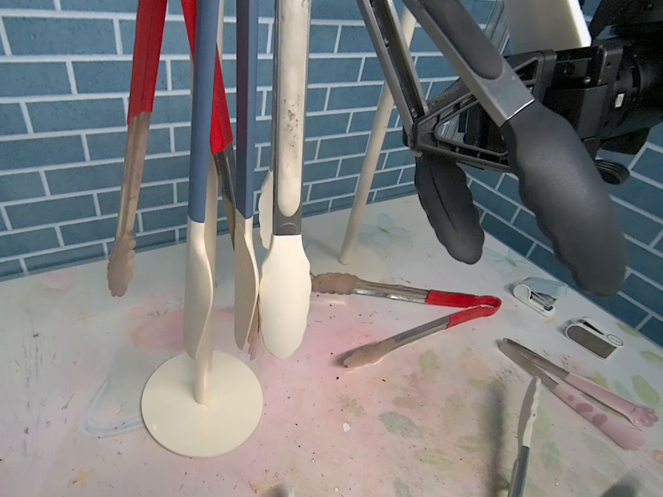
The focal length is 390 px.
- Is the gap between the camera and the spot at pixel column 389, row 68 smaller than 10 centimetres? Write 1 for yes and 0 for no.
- 0
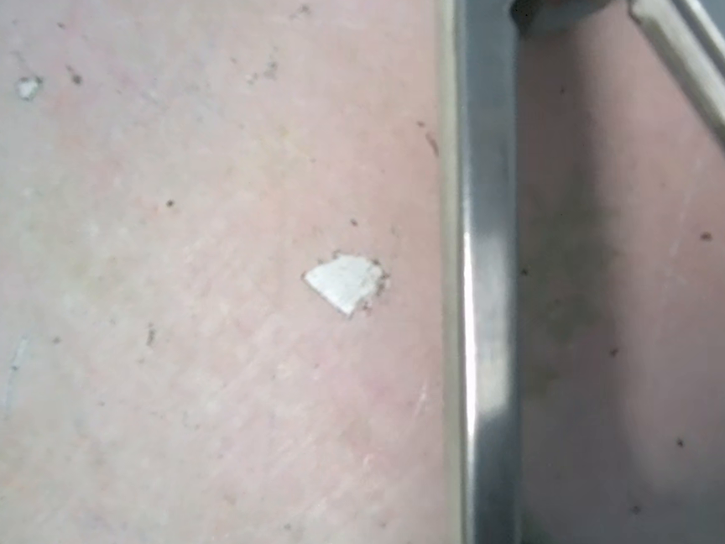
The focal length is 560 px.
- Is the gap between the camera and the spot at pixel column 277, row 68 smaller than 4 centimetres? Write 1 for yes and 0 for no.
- 0
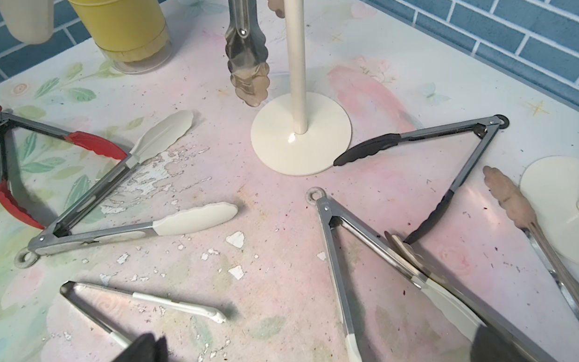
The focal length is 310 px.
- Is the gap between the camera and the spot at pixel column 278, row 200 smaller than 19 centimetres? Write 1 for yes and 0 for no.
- 0
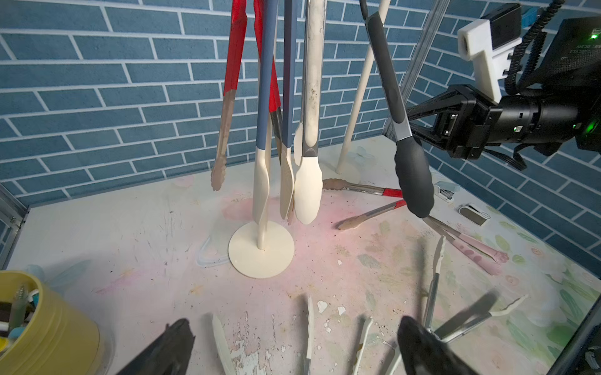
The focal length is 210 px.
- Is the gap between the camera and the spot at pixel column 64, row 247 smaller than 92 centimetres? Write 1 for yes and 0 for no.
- 1
